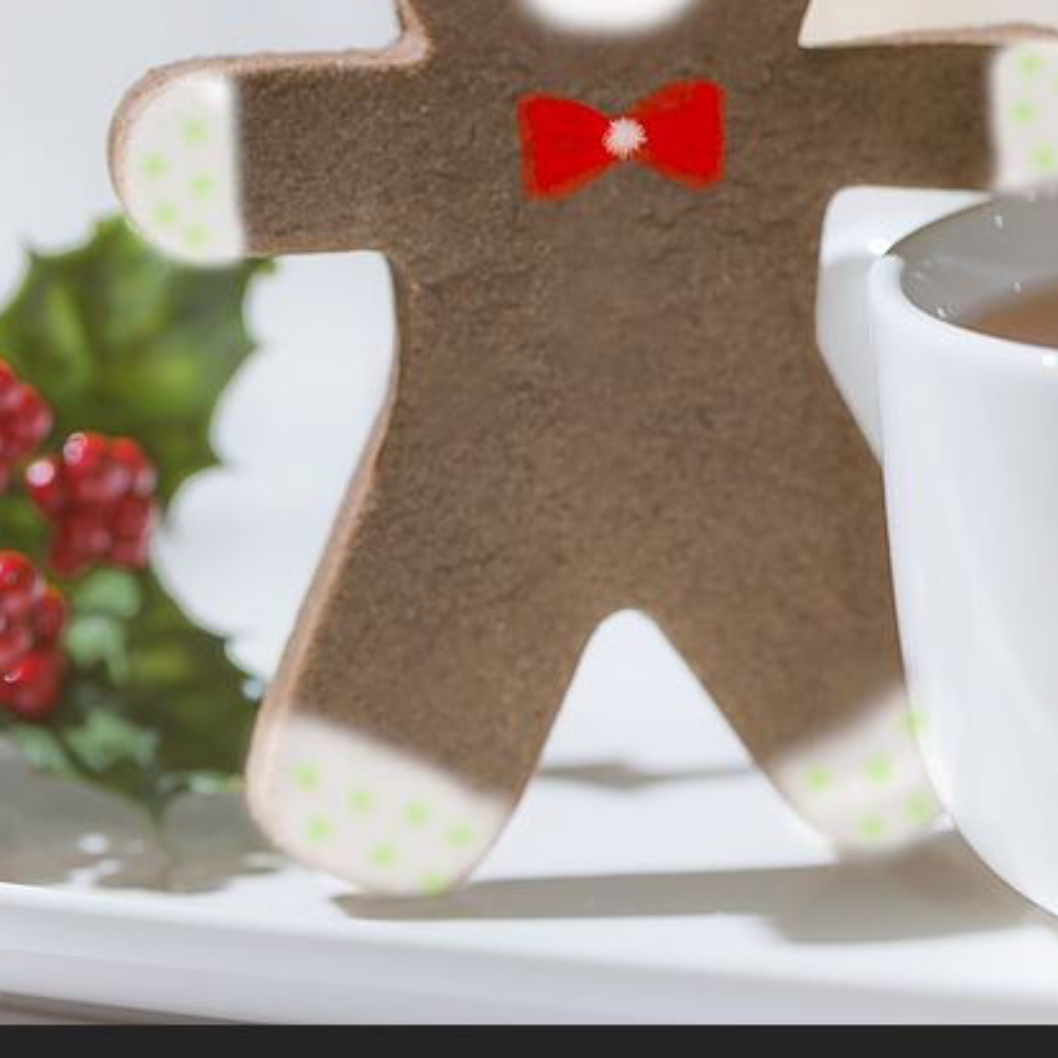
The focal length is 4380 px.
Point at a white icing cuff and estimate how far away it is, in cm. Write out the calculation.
Position in the image: (368, 809)
Edges: (251, 763), (485, 850)
Size in the image = √((485 - 251)² + (850 - 763)²) = 250 px
Actual size ≈ 2.1 cm
Distance from the camera = focal length · actual size / size in the image = 4380 · 2.1 / 250 = 36.8 cm
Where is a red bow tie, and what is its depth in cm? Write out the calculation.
Position in the image: (623, 138)
Edges: (523, 149), (725, 128)
Size in the image = √((725 - 523)² + (149 - 128)²) = 203 px
Actual size ≈ 1.8 cm
Distance from the camera = focal length · actual size / size in the image = 4380 · 1.8 / 203 = 38.8 cm
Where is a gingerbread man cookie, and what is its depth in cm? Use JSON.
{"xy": [582, 266], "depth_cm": 38.0}
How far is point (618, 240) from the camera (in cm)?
38.1
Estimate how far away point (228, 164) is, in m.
0.365
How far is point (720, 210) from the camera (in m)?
0.385
